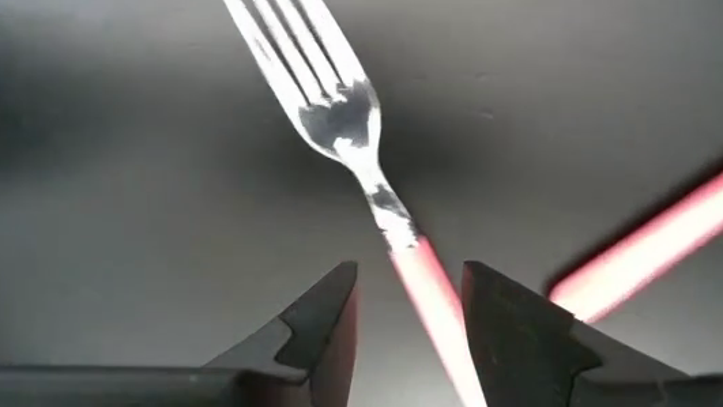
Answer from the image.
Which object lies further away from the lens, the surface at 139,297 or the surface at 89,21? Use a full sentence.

As for the surface at 139,297 and the surface at 89,21, the farther away is the surface at 139,297.

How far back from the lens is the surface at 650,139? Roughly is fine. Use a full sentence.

The distance between the camera and the surface at 650,139 comes out to 6 inches.

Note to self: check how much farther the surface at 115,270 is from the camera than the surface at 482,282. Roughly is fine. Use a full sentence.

The depth of the surface at 115,270 exceeds that of the surface at 482,282 by 3 inches.

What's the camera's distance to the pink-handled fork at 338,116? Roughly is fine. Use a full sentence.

The distance between the lens and the pink-handled fork at 338,116 is 6 inches.

